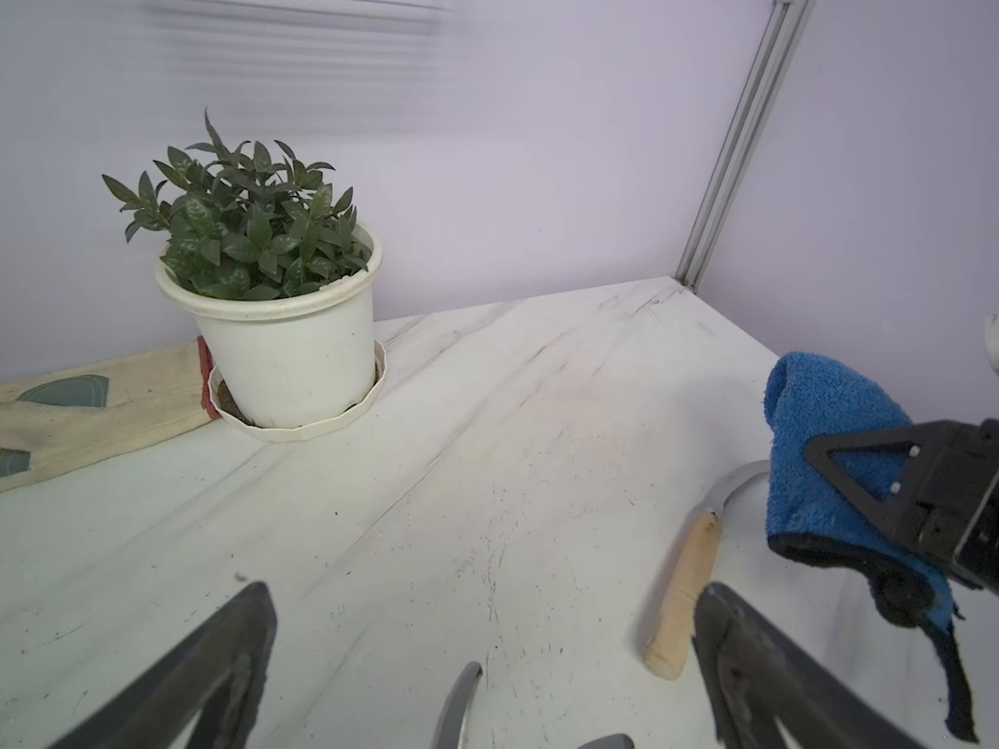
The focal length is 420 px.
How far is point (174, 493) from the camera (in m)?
0.336
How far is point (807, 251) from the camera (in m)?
0.570
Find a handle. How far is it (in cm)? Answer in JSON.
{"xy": [667, 648], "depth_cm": 26.2}
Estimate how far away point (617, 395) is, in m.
0.472
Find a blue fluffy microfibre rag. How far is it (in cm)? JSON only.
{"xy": [821, 399], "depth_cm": 28.9}
